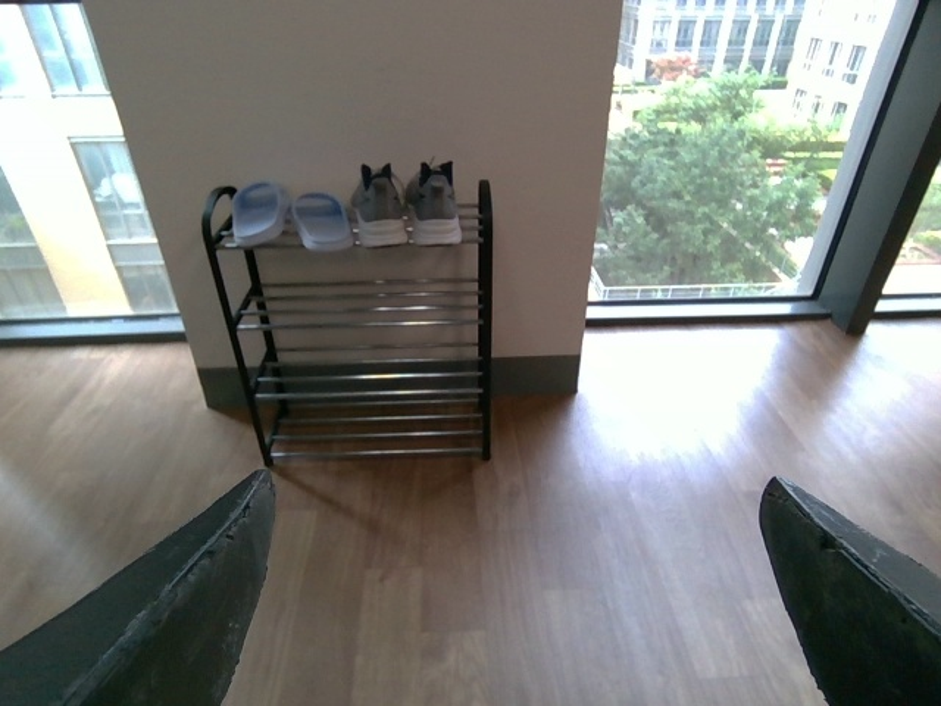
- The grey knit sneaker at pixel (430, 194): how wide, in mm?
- 80 mm
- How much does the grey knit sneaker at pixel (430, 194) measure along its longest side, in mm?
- 149 mm
